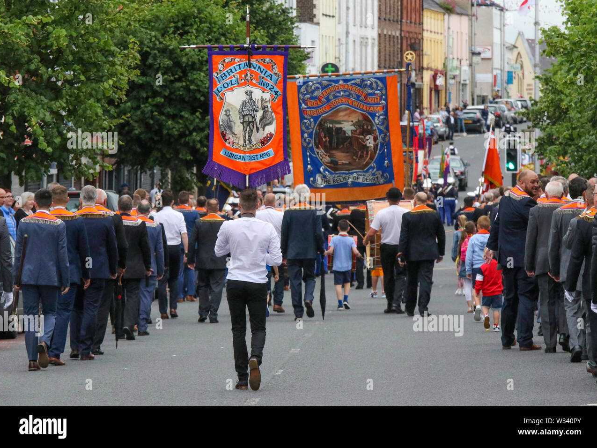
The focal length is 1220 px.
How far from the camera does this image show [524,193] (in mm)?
13653

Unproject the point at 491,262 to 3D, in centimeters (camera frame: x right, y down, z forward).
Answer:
(245, 49, 1545)

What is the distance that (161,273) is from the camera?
54.0 ft

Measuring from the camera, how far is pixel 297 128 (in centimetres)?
2275

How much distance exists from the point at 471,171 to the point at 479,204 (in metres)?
39.3

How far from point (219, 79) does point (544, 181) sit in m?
7.18

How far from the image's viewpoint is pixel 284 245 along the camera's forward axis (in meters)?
17.9

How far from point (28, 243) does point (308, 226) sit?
248 inches

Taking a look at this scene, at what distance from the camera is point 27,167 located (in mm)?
21944

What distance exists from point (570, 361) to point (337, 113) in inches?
416

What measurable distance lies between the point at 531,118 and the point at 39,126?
1843 centimetres

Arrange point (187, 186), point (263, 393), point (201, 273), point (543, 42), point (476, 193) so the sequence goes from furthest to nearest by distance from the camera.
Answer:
point (476, 193)
point (187, 186)
point (543, 42)
point (201, 273)
point (263, 393)

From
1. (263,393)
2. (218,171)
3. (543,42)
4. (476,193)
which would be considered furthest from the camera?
(476,193)

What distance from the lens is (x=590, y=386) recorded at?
35.6 feet

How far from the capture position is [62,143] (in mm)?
22178

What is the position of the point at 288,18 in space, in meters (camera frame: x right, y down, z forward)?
(-0.38, -7.53, 44.59)

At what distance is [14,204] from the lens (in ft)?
56.7

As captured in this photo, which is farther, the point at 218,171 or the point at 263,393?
the point at 218,171

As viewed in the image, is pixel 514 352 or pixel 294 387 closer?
pixel 294 387

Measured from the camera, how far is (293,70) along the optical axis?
4125 centimetres

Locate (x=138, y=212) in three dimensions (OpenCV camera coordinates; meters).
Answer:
(-2.15, -0.15, 16.32)

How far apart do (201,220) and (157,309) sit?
8.46 feet

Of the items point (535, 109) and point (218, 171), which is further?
point (535, 109)
